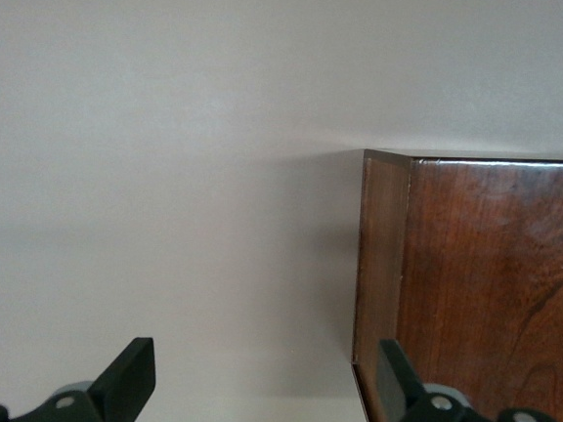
[INFO] camera range gap the wooden box at (501, 290) over the surface at (425, 398): 9.9 inches
[INFO] the surface at (65, 194) depth estimate: 22.0 inches
[INFO] the surface at (233, 178) distance from lens: 21.7 inches
[INFO] distance camera to the surface at (208, 81): 20.7 inches
[INFO] camera range to the surface at (202, 171): 21.7 inches
[INFO] straight-line distance the surface at (233, 178) to the wooden box at (501, 290): 14.3 inches
[INFO] the surface at (230, 288) distance from viewpoint: 23.0 inches
